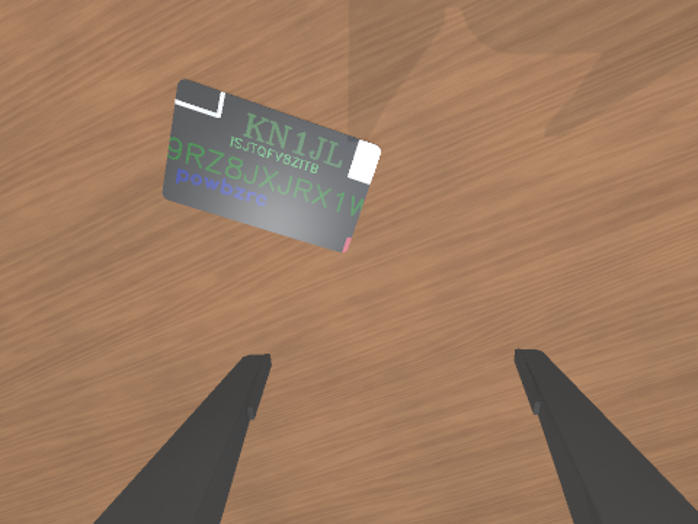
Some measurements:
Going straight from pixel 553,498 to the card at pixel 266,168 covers eleven inches.
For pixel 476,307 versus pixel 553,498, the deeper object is pixel 553,498.
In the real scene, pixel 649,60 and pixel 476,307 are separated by five inches, point to point.
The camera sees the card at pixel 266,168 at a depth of nine inches.
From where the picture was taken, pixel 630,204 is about eight inches away.
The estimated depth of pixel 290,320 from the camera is ten inches.
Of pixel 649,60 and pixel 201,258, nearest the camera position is pixel 649,60.
